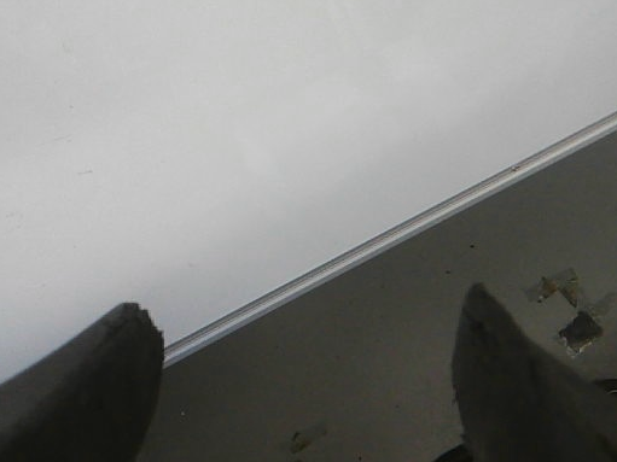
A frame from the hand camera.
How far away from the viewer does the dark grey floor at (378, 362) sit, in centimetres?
109.2 centimetres.
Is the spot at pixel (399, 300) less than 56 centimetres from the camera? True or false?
False.
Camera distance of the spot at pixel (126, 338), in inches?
4.0 inches.
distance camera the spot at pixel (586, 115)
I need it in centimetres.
44.8 centimetres.
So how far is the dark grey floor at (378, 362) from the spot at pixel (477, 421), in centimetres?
101.1 centimetres.
